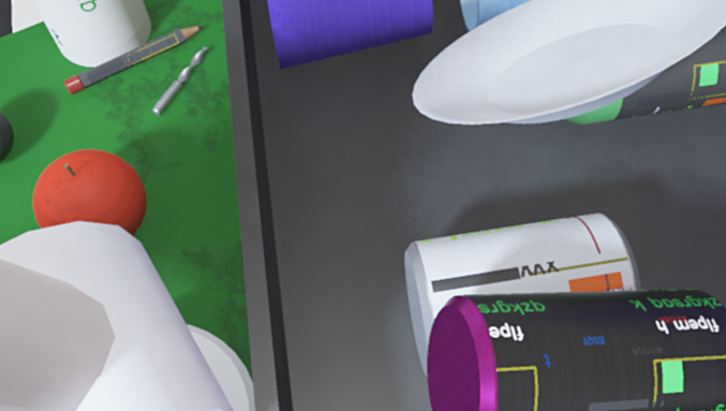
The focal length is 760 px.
<question>Which is at a greater distance from the camera, the can @ (583, 371) or the point at (13, 85)?</question>
<answer>point at (13, 85)</answer>
<question>Give me the range from the camera to the pencil @ (129, 59). [millimetres] Leave out the unit.</question>
<answer>541</answer>
<question>How far does the camera sit from the point at (101, 153) (millimetres)? Leave out the unit.</question>
<answer>449</answer>
